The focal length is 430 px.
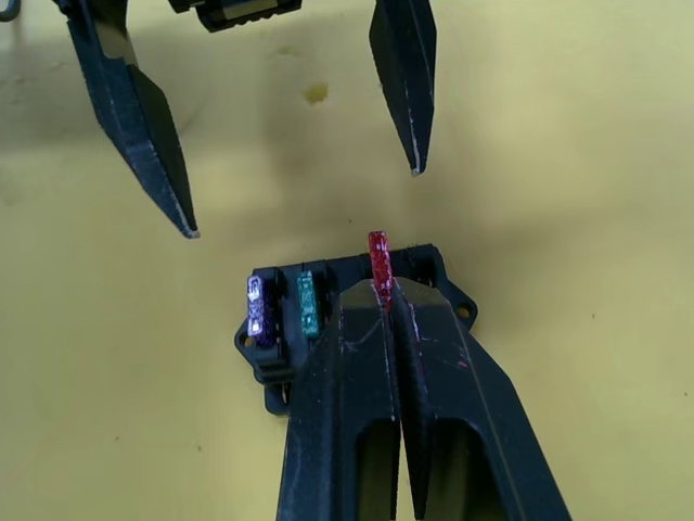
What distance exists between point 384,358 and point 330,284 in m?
0.070

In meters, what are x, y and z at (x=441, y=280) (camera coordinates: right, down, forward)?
(0.030, 0.007, 0.139)

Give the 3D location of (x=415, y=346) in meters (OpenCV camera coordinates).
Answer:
(0.011, 0.014, 0.068)

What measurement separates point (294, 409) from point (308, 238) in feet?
0.334

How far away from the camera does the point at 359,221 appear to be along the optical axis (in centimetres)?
16.0

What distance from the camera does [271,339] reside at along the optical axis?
12.4 centimetres

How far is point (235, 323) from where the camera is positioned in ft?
0.499

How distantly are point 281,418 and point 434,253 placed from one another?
7.4 centimetres

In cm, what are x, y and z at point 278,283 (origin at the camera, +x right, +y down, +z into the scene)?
(-2.2, 0.8, 13.4)

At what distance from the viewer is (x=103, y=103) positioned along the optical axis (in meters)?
0.115

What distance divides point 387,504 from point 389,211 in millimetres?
112

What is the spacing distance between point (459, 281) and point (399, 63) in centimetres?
7.2

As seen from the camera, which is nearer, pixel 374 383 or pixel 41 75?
pixel 374 383

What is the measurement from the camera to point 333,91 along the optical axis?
19.3cm

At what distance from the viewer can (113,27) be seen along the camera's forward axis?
121 mm

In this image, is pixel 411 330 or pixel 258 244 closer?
pixel 411 330

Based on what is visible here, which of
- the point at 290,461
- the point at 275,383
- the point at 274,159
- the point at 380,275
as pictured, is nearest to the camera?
the point at 290,461

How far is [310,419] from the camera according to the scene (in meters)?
0.060

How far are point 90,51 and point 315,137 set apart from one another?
0.088 meters

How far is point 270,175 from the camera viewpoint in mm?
177

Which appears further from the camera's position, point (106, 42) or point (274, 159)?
point (274, 159)

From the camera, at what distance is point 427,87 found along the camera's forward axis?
122 millimetres

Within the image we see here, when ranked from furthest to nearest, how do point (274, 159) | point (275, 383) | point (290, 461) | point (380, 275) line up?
point (274, 159)
point (275, 383)
point (380, 275)
point (290, 461)
